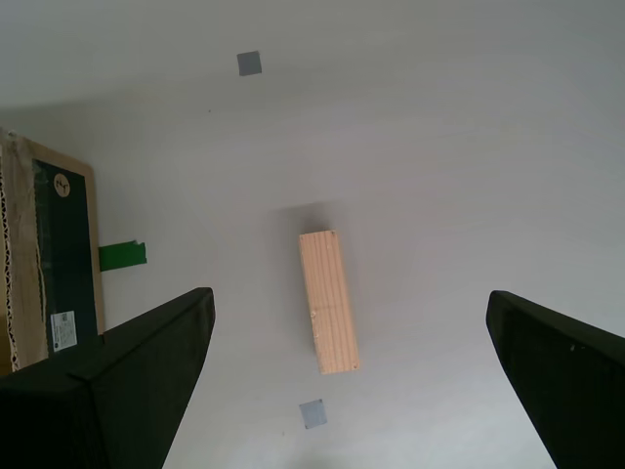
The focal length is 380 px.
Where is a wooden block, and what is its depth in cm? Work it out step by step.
Position in the image: (319, 248)
Endpoints: (317, 233), (340, 372)
Size in pixels = sqrt((340 - 317)^2 + (372 - 233)^2) = 141 px
Actual size ≈ 12.2 cm
Depth = focal length * actual size / size in pixels = 380 * 12.2 / 141 = 32.9 cm
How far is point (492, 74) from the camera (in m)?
0.413
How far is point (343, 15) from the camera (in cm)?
42.0
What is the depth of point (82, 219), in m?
0.364
